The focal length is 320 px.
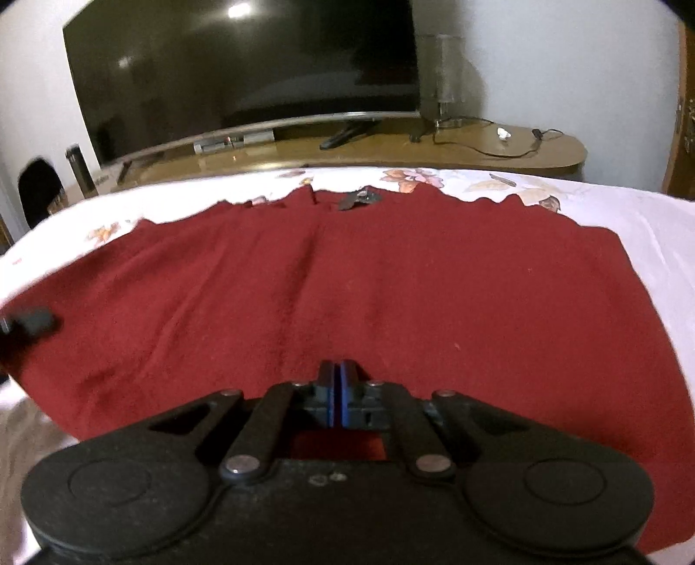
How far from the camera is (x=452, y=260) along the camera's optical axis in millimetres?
203

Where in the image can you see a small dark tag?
(359, 200)

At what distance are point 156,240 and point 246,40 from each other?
2.344 ft

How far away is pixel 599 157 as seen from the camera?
0.789 meters

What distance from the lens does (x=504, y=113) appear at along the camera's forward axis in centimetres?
82.1

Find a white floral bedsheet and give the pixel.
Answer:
[651,218]

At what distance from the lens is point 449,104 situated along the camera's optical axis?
0.748 metres

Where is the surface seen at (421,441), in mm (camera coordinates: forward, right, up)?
(66, 18, -32)

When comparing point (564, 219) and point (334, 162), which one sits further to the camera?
point (334, 162)

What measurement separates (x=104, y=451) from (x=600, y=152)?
1.315 metres

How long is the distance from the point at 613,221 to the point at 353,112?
2.173 ft

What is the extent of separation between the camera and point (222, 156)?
836 millimetres

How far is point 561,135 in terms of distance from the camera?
0.756m

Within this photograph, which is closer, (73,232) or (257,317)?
(257,317)

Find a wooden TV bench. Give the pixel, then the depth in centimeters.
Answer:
[498, 150], 64.7 centimeters

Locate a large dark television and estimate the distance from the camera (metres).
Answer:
[243,69], 0.677 metres

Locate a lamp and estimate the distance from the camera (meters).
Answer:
[447, 78], 0.687 meters

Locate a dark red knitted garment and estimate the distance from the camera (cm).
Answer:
(369, 278), 19.8 cm

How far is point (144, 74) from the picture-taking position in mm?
697

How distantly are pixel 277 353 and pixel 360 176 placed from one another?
0.868 feet

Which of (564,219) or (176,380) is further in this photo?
(564,219)

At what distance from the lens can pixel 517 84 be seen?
0.740 metres

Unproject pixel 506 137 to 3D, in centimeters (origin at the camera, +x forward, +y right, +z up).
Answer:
(69.8, 43.1, 41.9)
